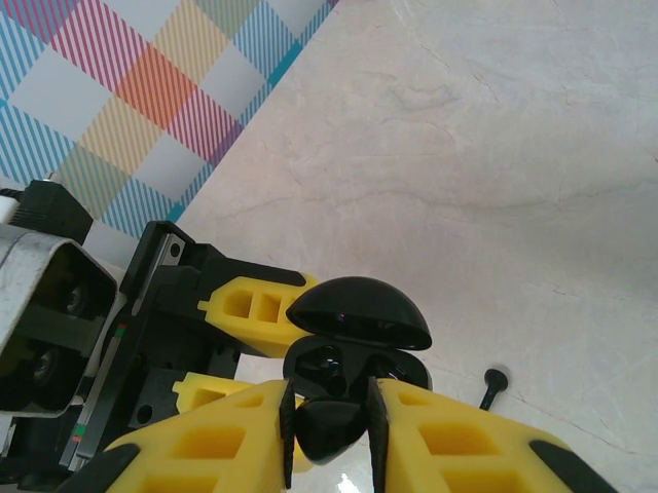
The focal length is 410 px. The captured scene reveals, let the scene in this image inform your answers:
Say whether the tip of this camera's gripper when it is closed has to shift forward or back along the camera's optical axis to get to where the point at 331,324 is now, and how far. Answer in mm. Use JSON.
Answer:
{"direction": "forward", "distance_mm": 38}

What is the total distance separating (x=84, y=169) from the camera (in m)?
0.586

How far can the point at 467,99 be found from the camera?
40.9 cm

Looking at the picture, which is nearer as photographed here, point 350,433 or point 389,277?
point 350,433

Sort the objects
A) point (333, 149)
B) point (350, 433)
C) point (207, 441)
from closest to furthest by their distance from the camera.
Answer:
1. point (207, 441)
2. point (350, 433)
3. point (333, 149)

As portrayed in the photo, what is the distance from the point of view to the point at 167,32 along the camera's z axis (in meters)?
0.574

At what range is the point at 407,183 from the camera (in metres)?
0.407

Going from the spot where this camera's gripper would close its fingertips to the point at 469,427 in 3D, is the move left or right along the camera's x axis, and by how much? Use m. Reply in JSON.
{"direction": "right", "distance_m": 0.023}

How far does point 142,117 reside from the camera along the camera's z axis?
0.601 m

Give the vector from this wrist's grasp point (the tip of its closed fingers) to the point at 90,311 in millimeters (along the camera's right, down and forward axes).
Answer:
(-71, -16, 26)

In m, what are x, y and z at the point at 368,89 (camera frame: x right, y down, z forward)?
(0.056, -0.198, 0.504)

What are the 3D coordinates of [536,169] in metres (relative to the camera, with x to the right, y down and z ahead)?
(0.177, -0.065, 0.336)

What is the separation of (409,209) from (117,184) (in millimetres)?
467

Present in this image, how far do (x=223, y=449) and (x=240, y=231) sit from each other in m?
0.475

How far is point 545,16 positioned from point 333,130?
25.0 cm

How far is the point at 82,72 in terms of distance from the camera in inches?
21.07

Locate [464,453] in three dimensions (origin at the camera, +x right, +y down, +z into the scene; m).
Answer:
(0.024, 0.036, 0.070)

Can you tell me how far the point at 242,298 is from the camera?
15.1 centimetres

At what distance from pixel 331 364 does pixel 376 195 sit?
12.17 inches

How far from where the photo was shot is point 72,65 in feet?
1.723

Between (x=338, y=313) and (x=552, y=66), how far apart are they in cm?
37.1

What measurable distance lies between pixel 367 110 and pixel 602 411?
0.381m

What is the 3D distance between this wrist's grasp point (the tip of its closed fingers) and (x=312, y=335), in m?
0.048

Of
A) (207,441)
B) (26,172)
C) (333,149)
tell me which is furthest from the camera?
(26,172)

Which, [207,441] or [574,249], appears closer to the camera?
[207,441]

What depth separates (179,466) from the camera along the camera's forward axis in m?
0.057

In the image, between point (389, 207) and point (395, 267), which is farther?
point (389, 207)
